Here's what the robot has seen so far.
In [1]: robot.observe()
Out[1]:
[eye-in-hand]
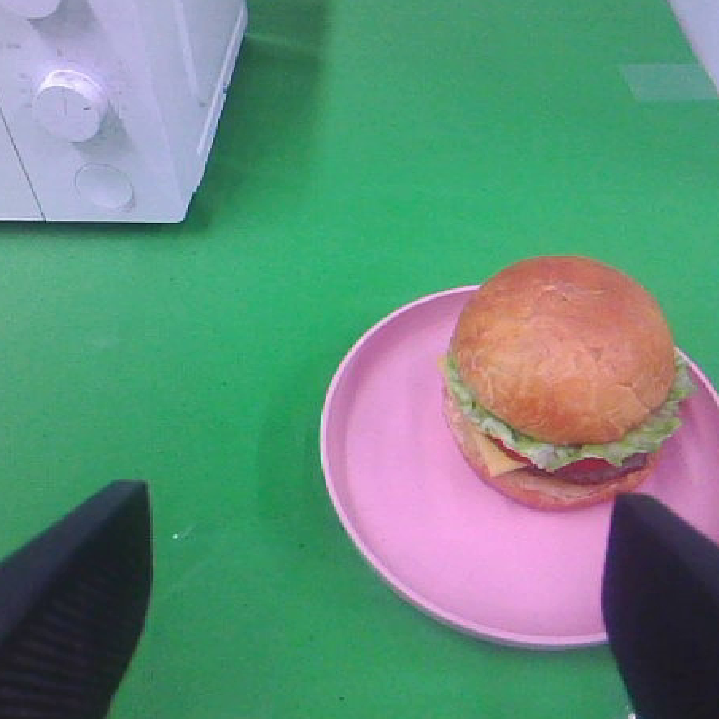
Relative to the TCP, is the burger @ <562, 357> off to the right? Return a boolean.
true

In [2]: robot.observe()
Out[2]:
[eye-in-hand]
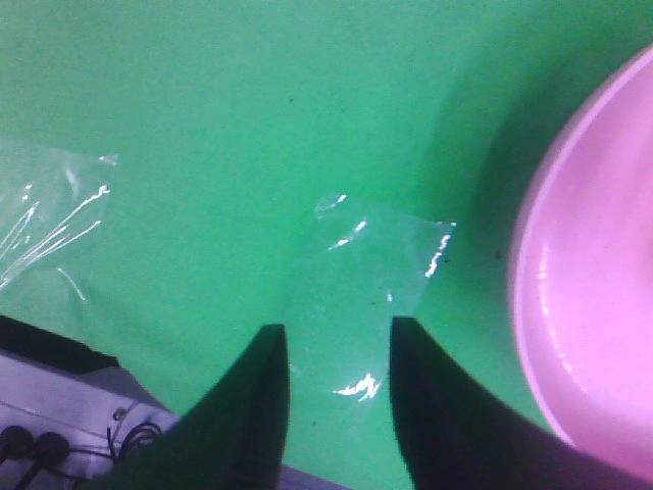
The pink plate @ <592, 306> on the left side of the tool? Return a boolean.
false

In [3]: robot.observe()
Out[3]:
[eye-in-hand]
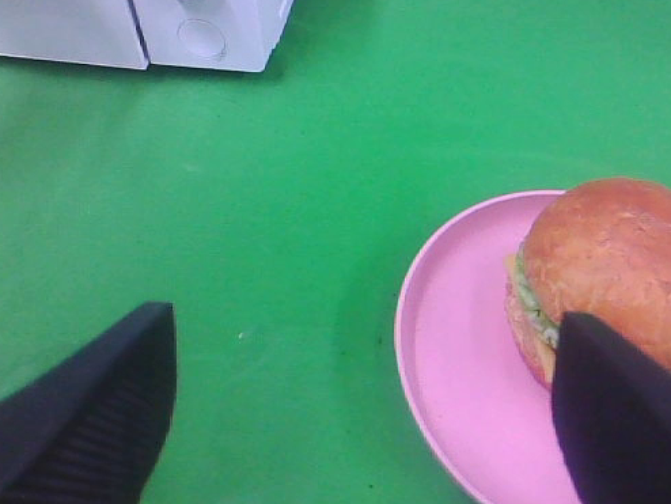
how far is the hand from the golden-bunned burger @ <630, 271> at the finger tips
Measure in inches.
8.6 inches

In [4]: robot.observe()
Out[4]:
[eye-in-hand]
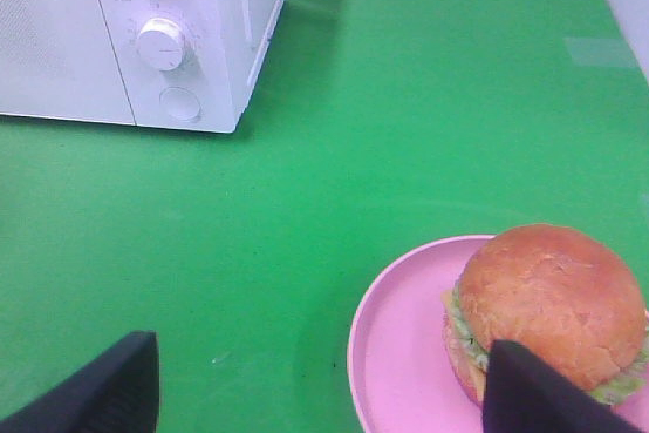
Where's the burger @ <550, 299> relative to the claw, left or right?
right

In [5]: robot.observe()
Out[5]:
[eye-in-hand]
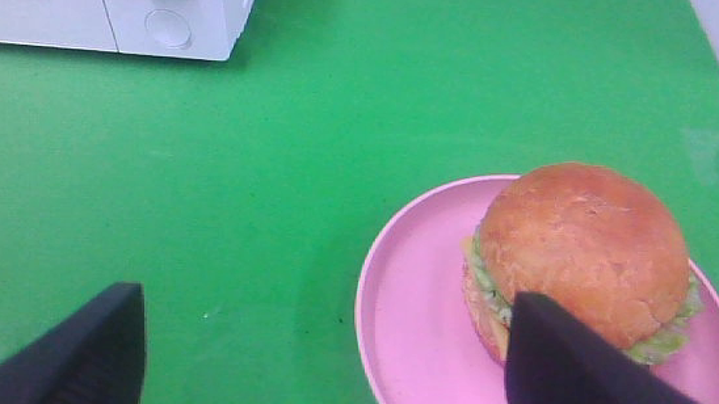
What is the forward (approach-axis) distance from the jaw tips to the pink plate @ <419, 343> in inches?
8.5 inches

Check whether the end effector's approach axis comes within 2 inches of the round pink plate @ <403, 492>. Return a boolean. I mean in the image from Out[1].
false

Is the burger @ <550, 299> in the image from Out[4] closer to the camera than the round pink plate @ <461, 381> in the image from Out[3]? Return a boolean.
true

